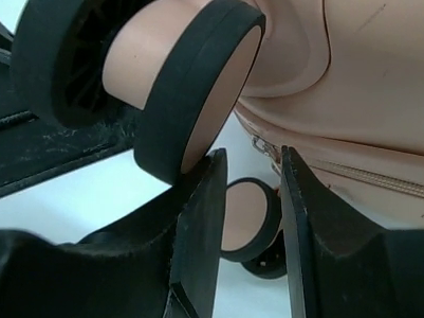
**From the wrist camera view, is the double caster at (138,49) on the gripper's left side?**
Yes.

